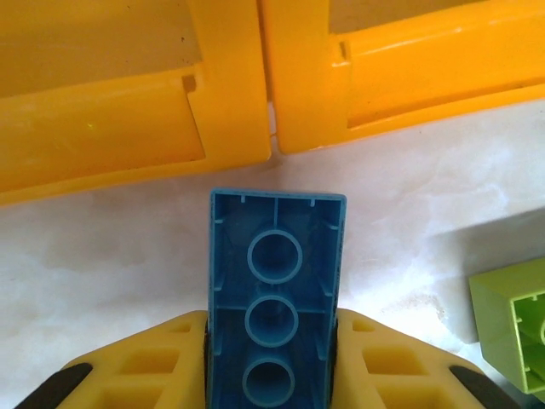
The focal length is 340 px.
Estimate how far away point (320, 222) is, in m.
0.084
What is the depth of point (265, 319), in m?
0.087
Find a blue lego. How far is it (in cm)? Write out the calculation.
Location: (277, 242)
Endpoints: (209, 298), (336, 302)
Size in the image = √((336 - 209)² + (302 - 298)²) = 127 px
Actual size ≈ 3.1 cm
Distance from the camera = focal length · actual size / size in the image = 340 · 3.1 / 127 = 8.3 cm
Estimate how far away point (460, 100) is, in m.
0.074
